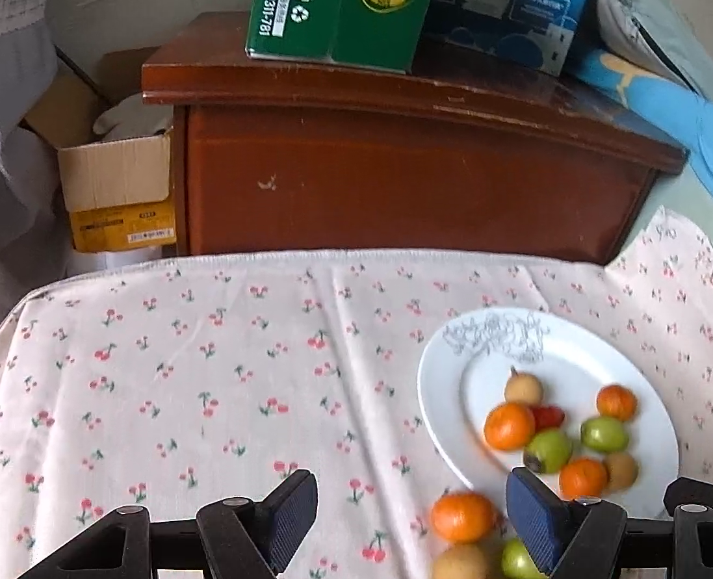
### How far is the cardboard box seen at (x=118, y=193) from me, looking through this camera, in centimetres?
45.9 cm

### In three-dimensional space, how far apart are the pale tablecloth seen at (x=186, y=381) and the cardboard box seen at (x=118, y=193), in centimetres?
27.0 cm

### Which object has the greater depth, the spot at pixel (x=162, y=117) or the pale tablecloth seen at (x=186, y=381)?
the spot at pixel (x=162, y=117)

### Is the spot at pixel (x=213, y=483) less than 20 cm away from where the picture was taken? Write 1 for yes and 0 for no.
0

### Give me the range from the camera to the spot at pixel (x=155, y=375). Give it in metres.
0.295 m

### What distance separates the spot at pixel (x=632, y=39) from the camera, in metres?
0.433 m

